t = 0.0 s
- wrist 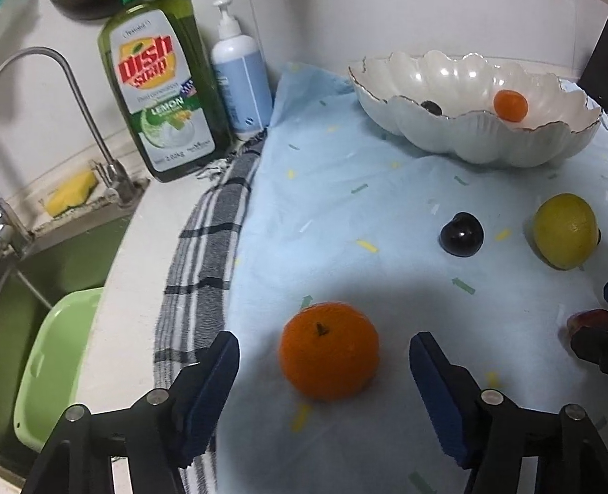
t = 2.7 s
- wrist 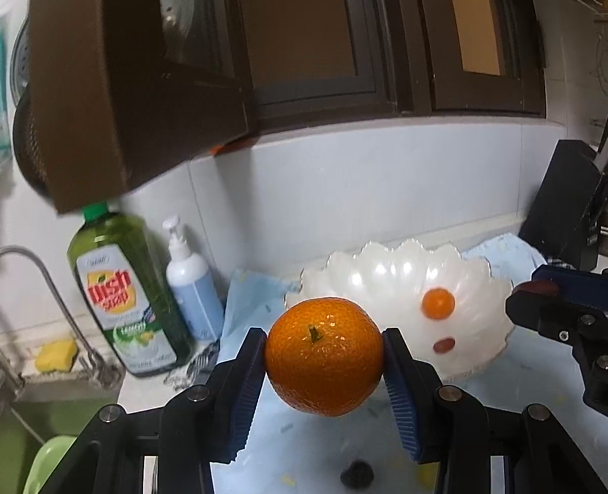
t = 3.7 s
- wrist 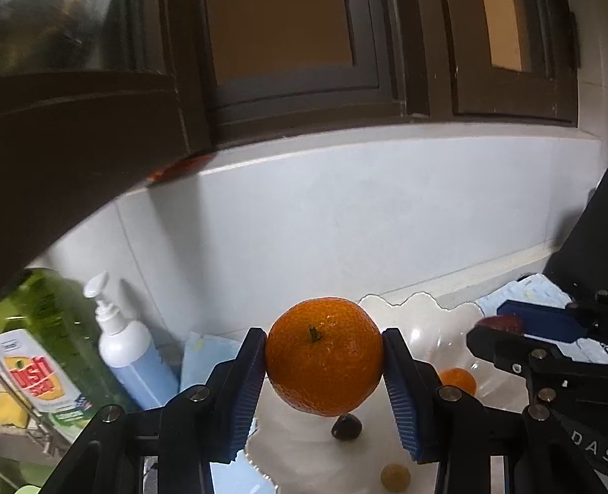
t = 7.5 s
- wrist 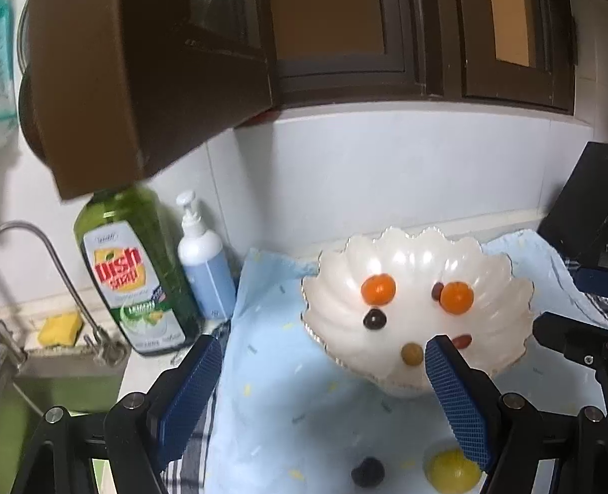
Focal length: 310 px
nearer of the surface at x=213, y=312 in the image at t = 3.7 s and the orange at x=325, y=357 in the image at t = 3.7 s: orange at x=325, y=357 in the image at t = 3.7 s
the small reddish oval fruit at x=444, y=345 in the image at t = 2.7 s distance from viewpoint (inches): 13
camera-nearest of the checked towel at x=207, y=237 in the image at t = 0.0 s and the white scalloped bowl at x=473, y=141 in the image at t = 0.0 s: white scalloped bowl
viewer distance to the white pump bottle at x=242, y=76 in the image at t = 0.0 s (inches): 12
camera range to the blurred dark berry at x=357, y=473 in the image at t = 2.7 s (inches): 8
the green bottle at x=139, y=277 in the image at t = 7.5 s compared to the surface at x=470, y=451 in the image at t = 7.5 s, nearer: surface at x=470, y=451 in the image at t = 7.5 s
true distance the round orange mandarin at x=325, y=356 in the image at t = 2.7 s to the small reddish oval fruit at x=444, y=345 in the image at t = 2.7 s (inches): 11
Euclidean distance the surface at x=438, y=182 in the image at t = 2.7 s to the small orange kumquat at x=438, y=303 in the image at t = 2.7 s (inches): 8
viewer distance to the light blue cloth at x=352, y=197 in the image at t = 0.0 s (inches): 9
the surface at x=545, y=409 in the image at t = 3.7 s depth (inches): 2
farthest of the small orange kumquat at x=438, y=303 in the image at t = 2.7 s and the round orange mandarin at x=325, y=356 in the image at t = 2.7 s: small orange kumquat
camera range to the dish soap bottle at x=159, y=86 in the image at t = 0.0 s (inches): 10
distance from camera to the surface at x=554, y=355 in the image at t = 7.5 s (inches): 11
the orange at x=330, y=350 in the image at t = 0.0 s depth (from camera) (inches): 5
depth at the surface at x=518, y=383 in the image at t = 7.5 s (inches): 10
